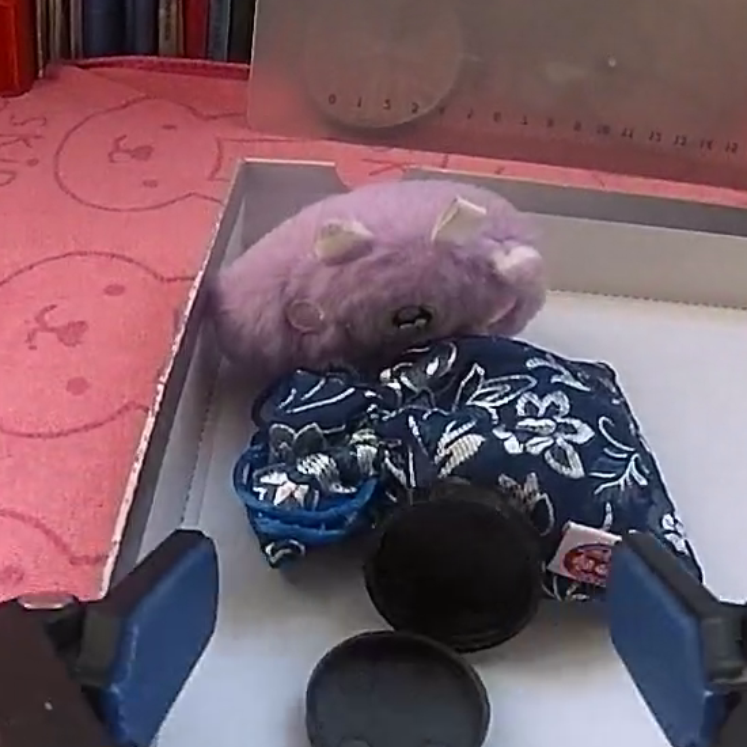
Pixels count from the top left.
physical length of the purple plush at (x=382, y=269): 7 cm
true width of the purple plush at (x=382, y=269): 4 cm
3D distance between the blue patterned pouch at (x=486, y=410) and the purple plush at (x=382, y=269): 4 cm
